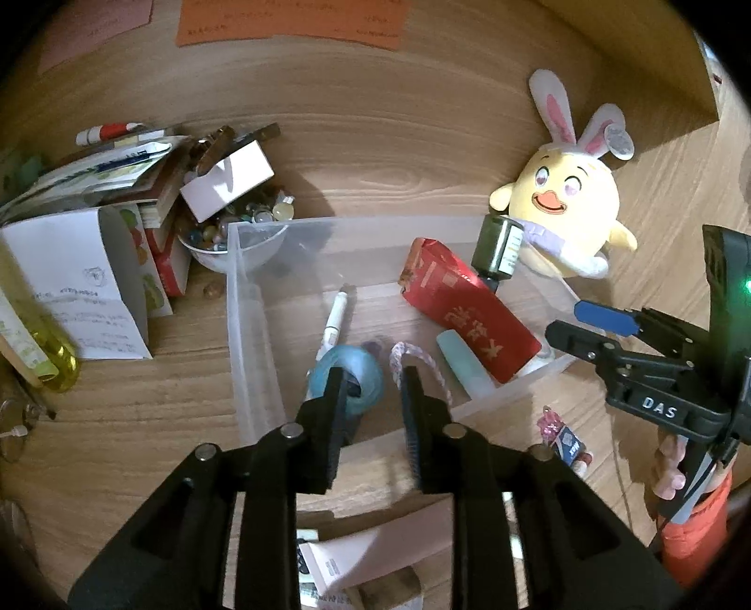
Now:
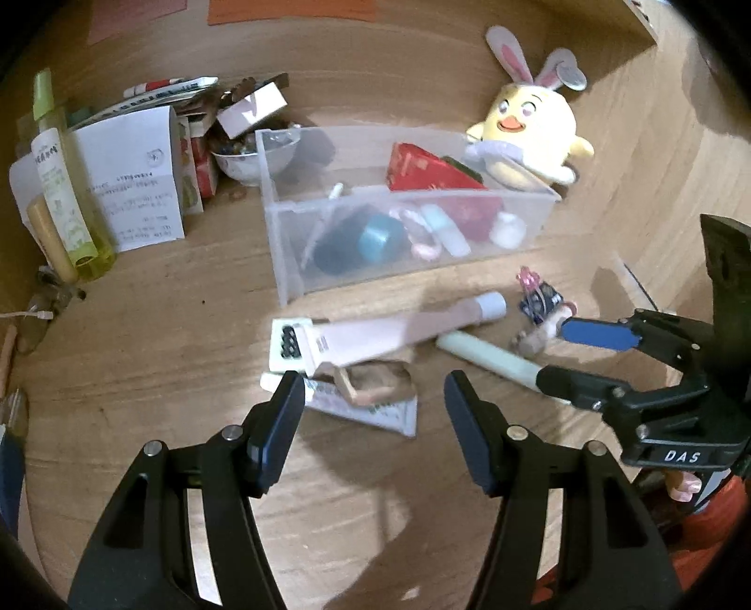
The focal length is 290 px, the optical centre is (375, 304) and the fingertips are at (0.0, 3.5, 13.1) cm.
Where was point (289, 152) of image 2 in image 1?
[274, 246]
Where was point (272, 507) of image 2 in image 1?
out of view
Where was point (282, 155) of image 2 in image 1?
[264, 251]
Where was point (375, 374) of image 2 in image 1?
[387, 589]
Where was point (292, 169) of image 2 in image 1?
[281, 257]
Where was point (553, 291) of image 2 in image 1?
[573, 438]
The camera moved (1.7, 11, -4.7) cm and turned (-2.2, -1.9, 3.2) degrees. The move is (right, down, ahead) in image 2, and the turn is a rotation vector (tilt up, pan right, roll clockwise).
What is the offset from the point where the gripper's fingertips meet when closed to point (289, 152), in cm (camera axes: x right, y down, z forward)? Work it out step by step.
Match in image 1: (274, 246)
Lens distortion: too large to triangulate
Estimated depth ≈ 25.6 cm
Right of the camera ≈ -8.7 cm
Down from the camera ≈ -15.4 cm
From the fingertips = (right, down, depth) − fingertips = (-8.7, -15.4, 25.6) − (0.0, 3.5, 13.1) = (-8.7, -18.9, 12.5) cm
Between the fingers? no
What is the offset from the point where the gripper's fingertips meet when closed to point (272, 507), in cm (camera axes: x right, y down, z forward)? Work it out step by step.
Match in image 1: out of view, so can't triangulate
Estimated depth ≈ 11.1 cm
Right of the camera ≈ -5.1 cm
Down from the camera ≈ 10.1 cm
From the fingertips = (right, down, depth) − fingertips = (-5.1, 10.1, 11.1) − (0.0, 3.5, 13.1) = (-5.1, 6.6, -2.0) cm
Between the fingers? no
